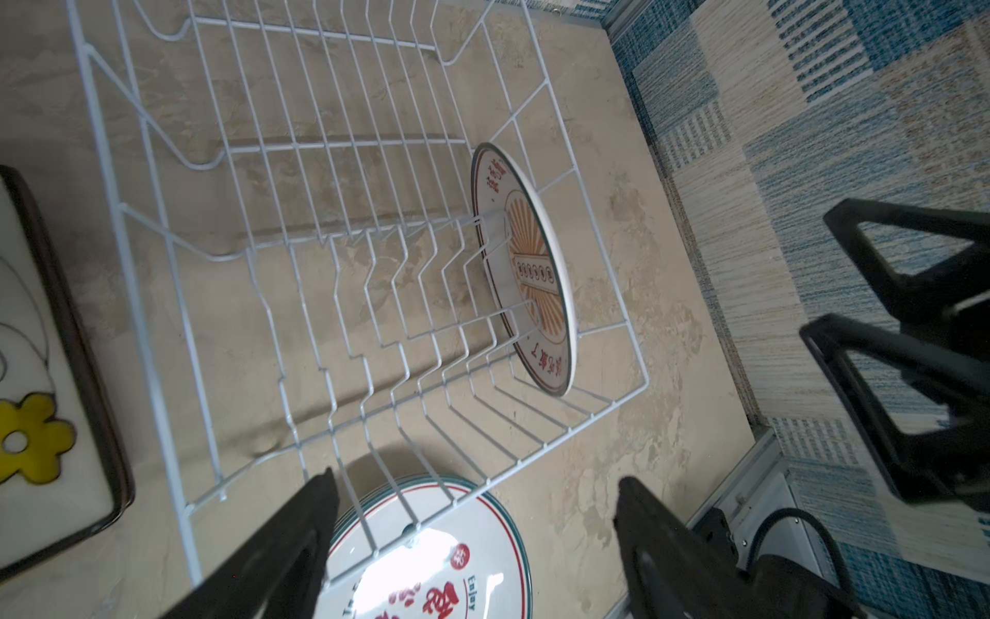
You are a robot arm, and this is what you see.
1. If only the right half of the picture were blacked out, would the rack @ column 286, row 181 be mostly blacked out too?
no
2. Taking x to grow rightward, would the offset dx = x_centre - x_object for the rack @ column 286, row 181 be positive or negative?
positive
